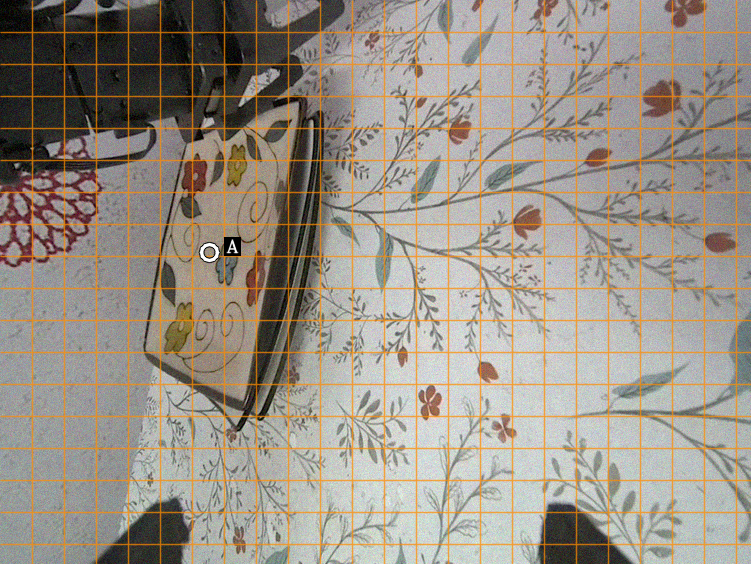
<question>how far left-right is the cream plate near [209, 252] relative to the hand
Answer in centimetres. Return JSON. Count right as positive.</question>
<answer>{"right_cm": -13.3}</answer>
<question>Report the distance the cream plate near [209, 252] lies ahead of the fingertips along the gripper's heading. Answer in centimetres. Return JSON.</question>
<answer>{"value_cm": 31.0}</answer>
